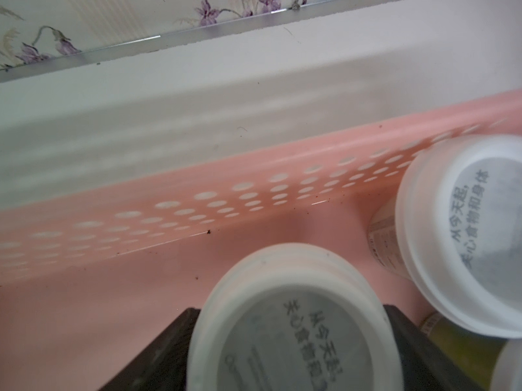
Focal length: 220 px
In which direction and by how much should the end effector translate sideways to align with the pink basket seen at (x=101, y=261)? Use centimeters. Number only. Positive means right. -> -12.3
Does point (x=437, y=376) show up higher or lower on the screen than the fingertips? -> lower
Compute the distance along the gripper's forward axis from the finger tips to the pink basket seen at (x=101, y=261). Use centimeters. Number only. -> 4.5
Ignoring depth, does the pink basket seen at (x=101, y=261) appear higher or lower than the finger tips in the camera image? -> higher
